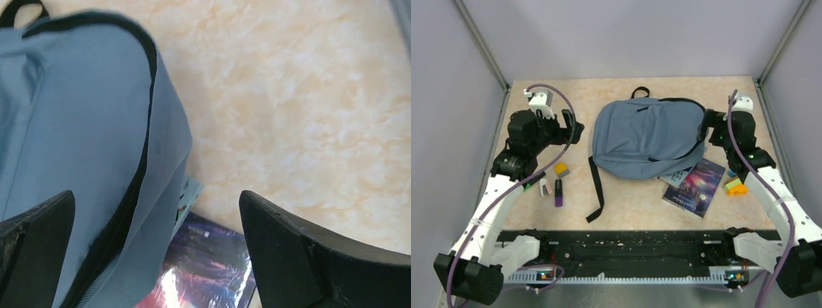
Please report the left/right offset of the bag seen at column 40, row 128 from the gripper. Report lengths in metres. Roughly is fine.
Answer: Left: 0.11 m
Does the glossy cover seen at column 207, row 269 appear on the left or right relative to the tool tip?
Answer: Right
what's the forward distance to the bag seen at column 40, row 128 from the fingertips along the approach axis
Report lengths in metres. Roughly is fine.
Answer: 0.10 m
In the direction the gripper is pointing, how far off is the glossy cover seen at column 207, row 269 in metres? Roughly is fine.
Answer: 0.02 m
